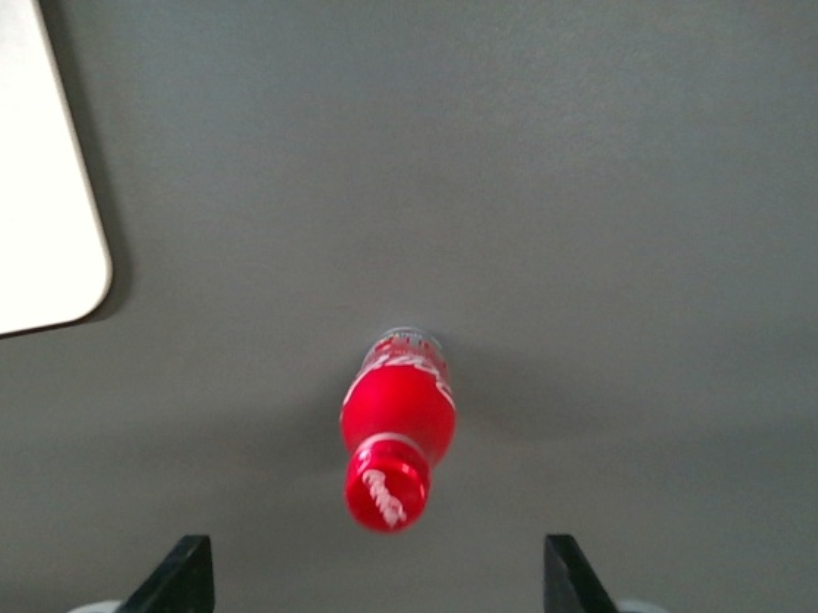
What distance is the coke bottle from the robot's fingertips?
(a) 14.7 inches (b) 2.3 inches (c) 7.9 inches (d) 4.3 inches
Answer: b
